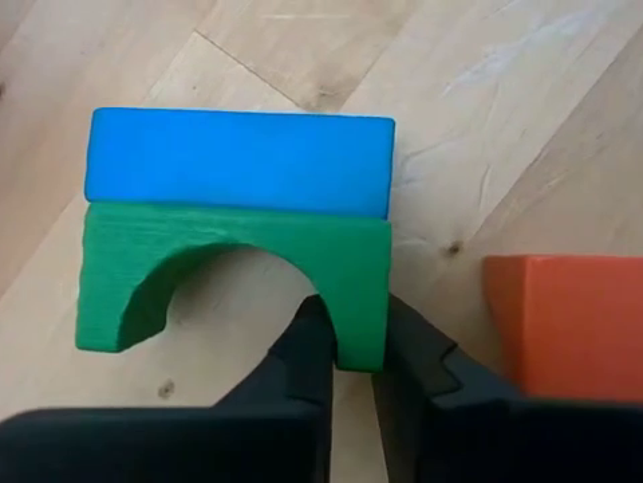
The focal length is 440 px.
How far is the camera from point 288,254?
8.3 cm

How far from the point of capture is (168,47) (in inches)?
4.67

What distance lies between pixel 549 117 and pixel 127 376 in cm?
12.9

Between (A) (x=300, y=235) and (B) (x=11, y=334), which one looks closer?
(A) (x=300, y=235)

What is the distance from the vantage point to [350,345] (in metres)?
0.081

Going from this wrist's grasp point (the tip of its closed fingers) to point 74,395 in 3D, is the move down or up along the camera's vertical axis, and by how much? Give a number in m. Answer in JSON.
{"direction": "down", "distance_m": 0.022}

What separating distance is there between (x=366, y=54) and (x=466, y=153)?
37 millimetres

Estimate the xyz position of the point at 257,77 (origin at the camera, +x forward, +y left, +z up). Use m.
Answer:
(0.116, 0.017, 0.044)

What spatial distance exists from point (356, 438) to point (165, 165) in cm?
8.1

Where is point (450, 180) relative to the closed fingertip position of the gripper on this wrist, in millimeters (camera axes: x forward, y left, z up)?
(2, -28, 36)

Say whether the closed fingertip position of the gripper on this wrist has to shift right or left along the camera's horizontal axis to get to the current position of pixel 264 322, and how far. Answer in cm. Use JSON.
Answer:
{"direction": "left", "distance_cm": 1.9}

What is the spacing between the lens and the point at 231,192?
0.092m

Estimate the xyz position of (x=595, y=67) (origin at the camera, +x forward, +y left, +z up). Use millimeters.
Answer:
(110, -67, 43)

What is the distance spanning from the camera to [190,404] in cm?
11.3

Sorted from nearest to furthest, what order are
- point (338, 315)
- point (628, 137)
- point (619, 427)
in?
point (619, 427), point (338, 315), point (628, 137)

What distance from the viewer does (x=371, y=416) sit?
11.0 centimetres

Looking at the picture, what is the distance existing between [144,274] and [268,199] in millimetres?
29

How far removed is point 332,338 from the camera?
81 mm

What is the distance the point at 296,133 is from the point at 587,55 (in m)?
0.076

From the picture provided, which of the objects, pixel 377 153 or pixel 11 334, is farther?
pixel 11 334

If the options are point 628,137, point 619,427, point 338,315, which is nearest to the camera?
point 619,427

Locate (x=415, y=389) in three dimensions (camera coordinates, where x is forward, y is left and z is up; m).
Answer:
(0.064, -0.014, -0.022)

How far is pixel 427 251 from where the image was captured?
0.111 m

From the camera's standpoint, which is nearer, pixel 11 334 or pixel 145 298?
pixel 145 298

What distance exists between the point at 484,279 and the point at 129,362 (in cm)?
9.6

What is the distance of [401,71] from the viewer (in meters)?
0.114

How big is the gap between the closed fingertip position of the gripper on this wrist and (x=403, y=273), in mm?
21
